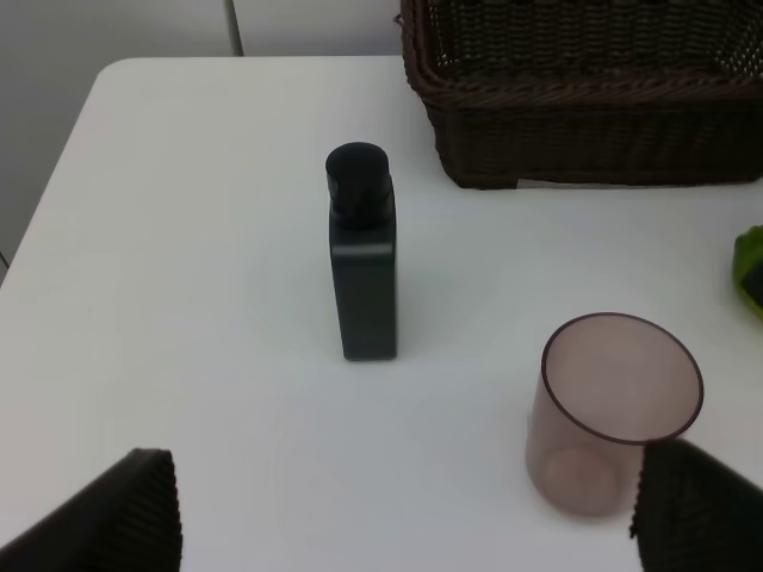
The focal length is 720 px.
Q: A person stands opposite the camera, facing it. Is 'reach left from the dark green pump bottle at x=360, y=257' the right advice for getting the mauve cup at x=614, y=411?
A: yes
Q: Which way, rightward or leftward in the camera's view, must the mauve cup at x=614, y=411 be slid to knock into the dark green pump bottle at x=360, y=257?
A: leftward
